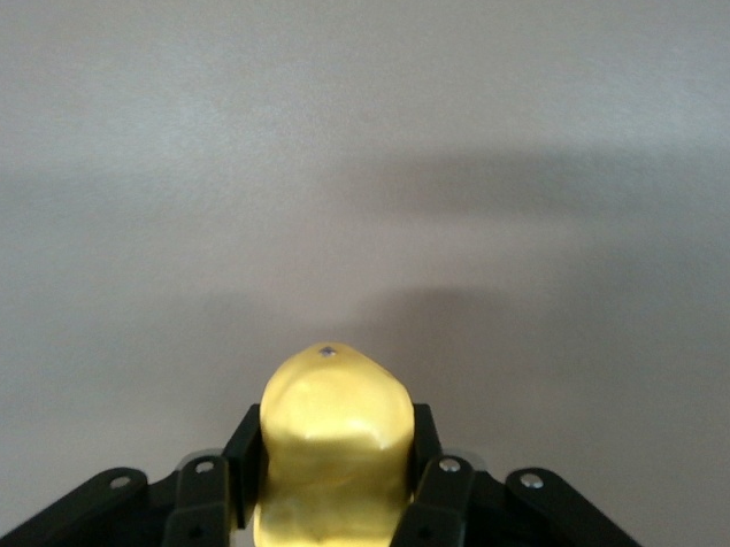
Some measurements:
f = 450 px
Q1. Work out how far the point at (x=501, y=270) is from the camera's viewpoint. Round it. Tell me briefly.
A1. The point at (x=501, y=270) is at a depth of 23 centimetres.

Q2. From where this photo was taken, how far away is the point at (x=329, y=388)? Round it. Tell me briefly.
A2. The point at (x=329, y=388) sits 14 centimetres from the camera.

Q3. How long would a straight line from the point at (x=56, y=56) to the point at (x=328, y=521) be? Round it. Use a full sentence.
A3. The straight-line distance between the point at (x=56, y=56) and the point at (x=328, y=521) is 24 centimetres.

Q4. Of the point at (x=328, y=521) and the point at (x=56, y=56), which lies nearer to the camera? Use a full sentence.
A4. Depth-wise, of the point at (x=328, y=521) and the point at (x=56, y=56), the nearer is the point at (x=328, y=521).

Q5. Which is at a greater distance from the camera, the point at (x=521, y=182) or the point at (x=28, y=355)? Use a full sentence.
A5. When the point at (x=521, y=182) and the point at (x=28, y=355) are compared by camera distance, the farther is the point at (x=28, y=355).

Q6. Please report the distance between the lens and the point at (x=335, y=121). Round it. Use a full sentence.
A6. As far as I can tell, the point at (x=335, y=121) is 22 centimetres from the camera.

